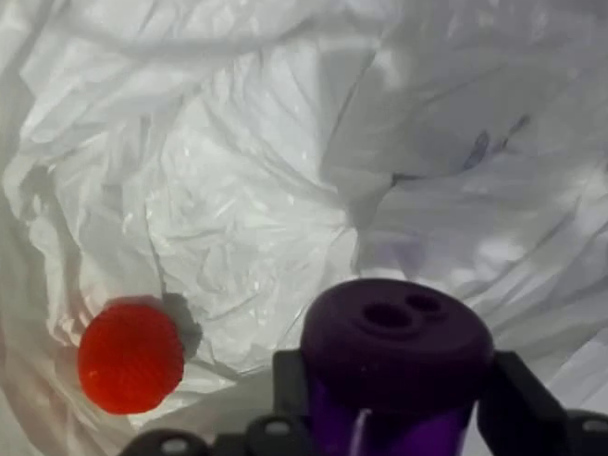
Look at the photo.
how wide would u say the red ball at column 129, row 353 is
Answer:
0.042 m
Tell me how far it is between the purple jar at column 396, row 344 and the red ball at column 129, row 353.
Answer:
0.142 m
